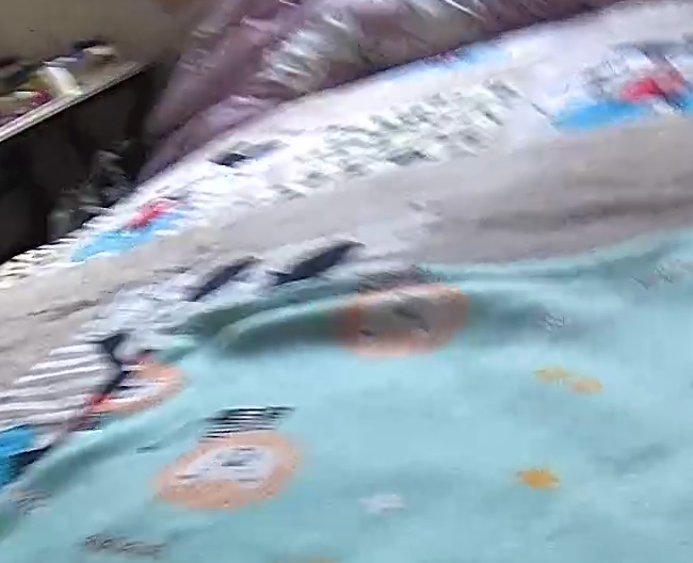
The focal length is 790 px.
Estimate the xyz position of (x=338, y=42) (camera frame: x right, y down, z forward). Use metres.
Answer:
(0.001, -0.439, 1.414)

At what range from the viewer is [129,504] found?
306mm

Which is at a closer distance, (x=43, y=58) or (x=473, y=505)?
(x=473, y=505)

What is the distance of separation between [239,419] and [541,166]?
30.9 centimetres

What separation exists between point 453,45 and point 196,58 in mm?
654

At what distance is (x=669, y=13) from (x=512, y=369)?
899 mm

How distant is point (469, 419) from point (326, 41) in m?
1.250

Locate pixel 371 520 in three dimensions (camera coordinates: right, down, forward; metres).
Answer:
(0.009, 0.075, 0.245)

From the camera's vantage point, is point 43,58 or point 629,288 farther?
point 43,58

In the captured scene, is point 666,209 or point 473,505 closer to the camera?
point 473,505

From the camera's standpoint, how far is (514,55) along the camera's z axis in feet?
3.476

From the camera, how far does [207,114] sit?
5.228 feet

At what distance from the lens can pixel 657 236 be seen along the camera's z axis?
382mm

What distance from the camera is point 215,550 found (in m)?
0.258

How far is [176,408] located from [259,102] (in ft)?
3.779

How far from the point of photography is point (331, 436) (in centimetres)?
30.2

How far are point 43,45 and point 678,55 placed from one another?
73.39 inches

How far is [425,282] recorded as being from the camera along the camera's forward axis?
15.27 inches

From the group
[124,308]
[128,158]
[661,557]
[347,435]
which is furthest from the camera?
[128,158]

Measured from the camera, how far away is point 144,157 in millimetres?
1914

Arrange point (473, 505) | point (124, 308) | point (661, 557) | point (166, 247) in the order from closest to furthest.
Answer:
point (661, 557)
point (473, 505)
point (124, 308)
point (166, 247)

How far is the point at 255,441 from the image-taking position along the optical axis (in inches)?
12.54

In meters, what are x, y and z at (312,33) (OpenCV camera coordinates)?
(-0.045, -0.470, 1.456)
